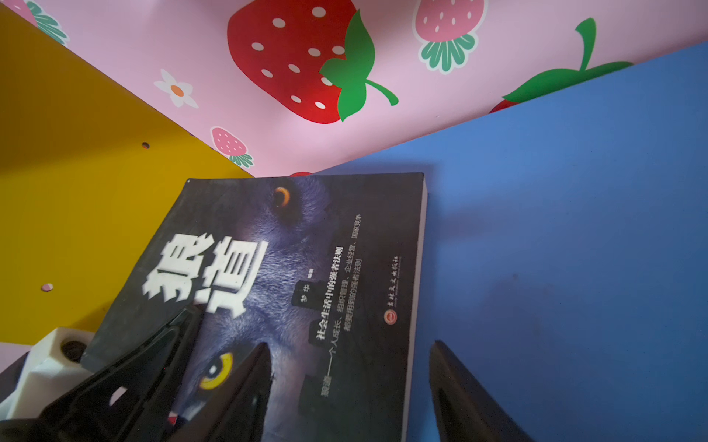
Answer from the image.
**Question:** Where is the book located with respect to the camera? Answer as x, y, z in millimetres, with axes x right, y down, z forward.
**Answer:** (-34, 23, 151)

